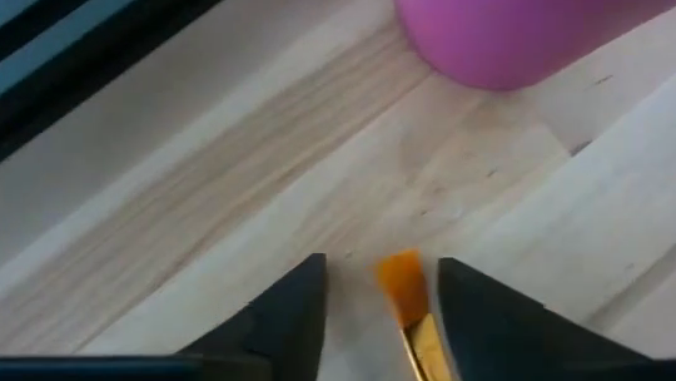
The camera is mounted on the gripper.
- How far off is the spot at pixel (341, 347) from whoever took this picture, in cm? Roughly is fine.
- Somewhere near 10 centimetres.
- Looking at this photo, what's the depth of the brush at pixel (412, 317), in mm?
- Looks like 103 millimetres.
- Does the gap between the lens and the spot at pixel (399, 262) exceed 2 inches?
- yes
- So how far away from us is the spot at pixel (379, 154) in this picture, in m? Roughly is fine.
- It's 0.11 metres away.
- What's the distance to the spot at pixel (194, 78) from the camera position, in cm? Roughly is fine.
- Estimated at 11 centimetres.
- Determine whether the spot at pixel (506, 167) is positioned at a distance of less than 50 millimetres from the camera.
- no
